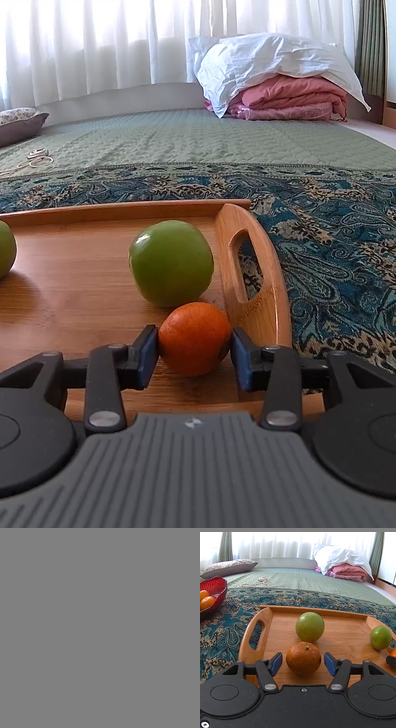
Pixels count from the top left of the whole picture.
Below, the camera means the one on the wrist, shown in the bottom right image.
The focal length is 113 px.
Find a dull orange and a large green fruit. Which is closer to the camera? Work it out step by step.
Dull orange: pixel (303, 660), depth ≈ 14.6 cm
Large green fruit: pixel (309, 626), depth ≈ 20.4 cm
Compare the depths: 14.6 < 20.4
Closer to the camera: dull orange
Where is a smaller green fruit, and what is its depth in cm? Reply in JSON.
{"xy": [380, 637], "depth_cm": 21.1}
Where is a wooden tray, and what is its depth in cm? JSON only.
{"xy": [342, 637], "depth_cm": 25.9}
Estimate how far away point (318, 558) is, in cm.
120.8
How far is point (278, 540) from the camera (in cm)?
115.5
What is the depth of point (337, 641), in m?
0.245
